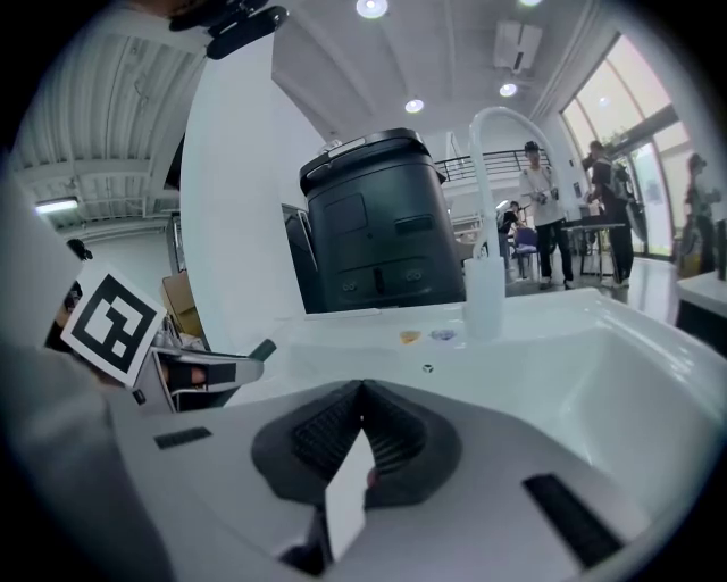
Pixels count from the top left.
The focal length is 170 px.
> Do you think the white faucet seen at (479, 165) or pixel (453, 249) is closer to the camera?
white faucet seen at (479, 165)
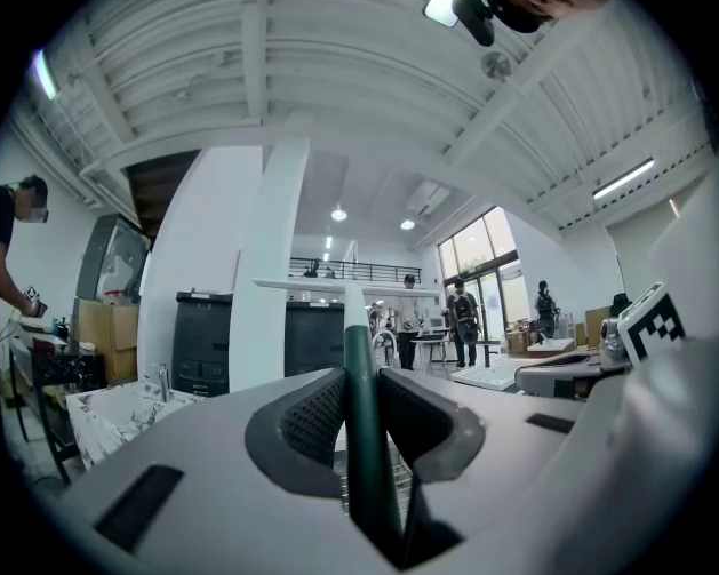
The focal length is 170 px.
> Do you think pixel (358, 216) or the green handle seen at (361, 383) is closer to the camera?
green handle seen at (361, 383)
